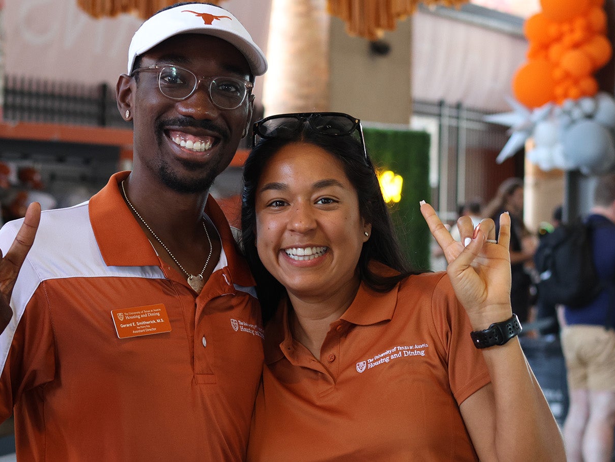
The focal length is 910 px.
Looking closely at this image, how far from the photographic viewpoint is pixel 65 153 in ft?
23.6

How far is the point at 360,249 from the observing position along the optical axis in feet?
7.03

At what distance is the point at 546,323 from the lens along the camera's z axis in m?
6.49

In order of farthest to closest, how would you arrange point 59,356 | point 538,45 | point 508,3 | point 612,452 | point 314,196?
point 508,3 → point 538,45 → point 612,452 → point 314,196 → point 59,356

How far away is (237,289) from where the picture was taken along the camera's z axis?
2.04m

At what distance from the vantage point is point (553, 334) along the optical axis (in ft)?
21.3

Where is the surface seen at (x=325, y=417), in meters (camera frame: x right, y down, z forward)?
(0.04, 0.39, 1.93)

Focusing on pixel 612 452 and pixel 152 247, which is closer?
pixel 152 247

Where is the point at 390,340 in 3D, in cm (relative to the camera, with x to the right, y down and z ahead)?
(18, 24, 199)

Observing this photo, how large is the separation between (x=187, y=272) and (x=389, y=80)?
10.1 meters

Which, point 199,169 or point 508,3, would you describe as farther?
point 508,3

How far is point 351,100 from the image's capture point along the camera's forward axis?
11.2 meters

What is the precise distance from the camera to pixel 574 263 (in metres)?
5.11

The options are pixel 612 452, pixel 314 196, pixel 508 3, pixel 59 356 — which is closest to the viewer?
pixel 59 356

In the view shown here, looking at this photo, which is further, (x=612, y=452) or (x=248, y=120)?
(x=612, y=452)

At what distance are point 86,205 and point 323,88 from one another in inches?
298

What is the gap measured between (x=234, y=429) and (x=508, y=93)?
1429 cm

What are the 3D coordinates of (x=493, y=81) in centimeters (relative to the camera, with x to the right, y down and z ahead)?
(311, -250, 1549)

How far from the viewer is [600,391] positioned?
515 centimetres

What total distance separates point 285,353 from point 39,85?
758 centimetres

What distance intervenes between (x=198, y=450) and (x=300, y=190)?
24.5 inches

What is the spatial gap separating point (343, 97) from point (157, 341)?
9558 millimetres

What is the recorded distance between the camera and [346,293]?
7.00ft
